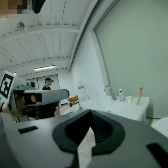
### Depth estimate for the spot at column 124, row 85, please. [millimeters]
About 847 mm.

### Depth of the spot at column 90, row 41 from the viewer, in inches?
It's 50.5 in away.

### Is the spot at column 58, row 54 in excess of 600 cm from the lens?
No

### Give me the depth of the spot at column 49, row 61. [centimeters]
282.7 cm or so.

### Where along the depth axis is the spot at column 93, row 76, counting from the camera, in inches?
Approximately 59.0 in.

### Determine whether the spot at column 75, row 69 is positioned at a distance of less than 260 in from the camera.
Yes

